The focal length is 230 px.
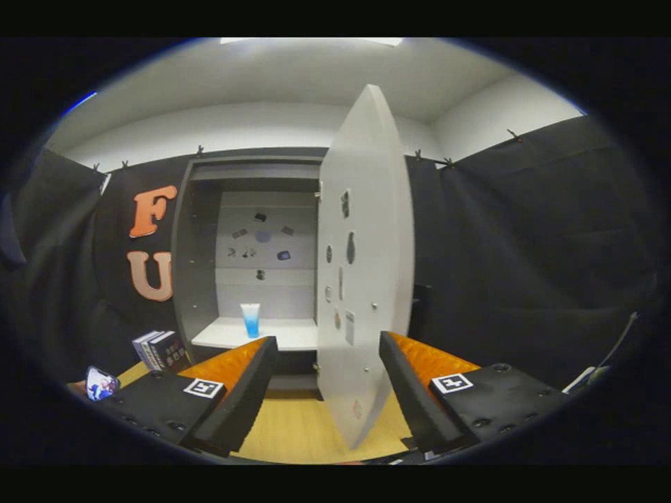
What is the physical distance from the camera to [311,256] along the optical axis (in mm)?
856

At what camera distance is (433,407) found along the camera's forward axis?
0.06m

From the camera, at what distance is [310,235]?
85.6cm

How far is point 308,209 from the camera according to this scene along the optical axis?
853 millimetres

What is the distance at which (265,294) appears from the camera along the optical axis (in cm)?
81.3

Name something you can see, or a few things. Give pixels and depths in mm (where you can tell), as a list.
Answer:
- grey cabinet (198, 244)
- wooden table (300, 429)
- white shelf (286, 337): 664 mm
- small glossy packet (101, 383)

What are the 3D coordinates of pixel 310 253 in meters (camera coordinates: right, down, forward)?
(-0.093, 0.010, 0.856)

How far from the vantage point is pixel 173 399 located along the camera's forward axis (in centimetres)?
5.2

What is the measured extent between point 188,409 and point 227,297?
0.82 meters

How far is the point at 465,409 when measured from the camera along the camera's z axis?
53mm

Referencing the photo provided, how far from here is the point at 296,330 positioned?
723mm

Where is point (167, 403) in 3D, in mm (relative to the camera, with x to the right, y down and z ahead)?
(-63, 65, 49)
